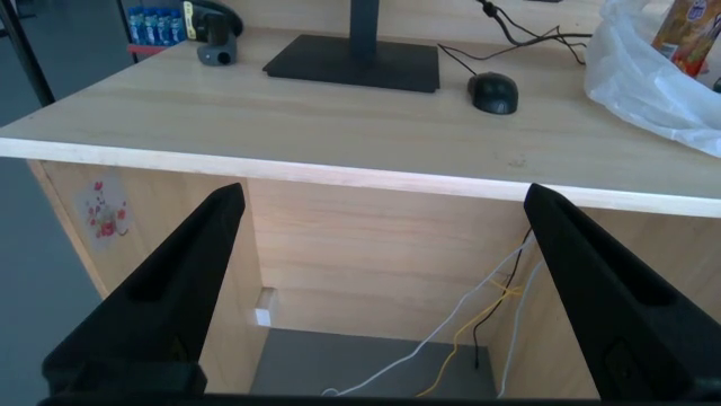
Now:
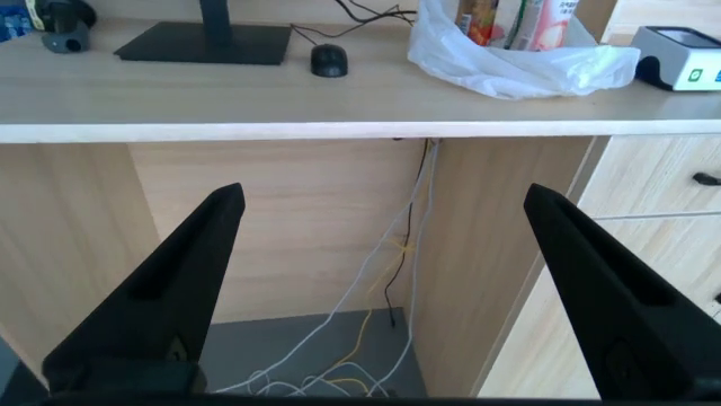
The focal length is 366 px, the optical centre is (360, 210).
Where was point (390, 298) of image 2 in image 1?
[477, 336]
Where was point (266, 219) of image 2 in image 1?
[364, 238]
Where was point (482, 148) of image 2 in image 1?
hidden
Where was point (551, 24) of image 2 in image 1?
out of view
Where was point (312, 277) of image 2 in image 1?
[399, 303]
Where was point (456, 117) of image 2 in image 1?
[692, 191]
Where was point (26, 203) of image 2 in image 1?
[160, 210]
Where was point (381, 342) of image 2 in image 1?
[463, 383]
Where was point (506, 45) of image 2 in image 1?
[719, 85]
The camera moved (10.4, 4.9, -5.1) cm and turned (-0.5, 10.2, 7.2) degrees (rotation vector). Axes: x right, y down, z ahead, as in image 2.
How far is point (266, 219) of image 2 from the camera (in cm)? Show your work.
Same point in image 1: (364, 238)
Lens distortion: small
With the camera's turn undone = (364, 238) rotated by (0.5, -10.2, -7.2) degrees = (302, 239)
Parallax in x = 302 - 266 = 36 px
Pixels from centre = 302 - 360 = -58 px
Depth = (focal length × move right - pixels from centre × move ahead) / parallax = (366 × 10.4 - (-58) × (-5.1)) / 36 = (3806.4 - 295.8) / 36 = 3510.6 / 36 = 97.5 cm
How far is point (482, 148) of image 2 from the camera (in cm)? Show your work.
Same point in image 1: hidden, so can't triangulate
Estimated depth ≈ 68.7 cm
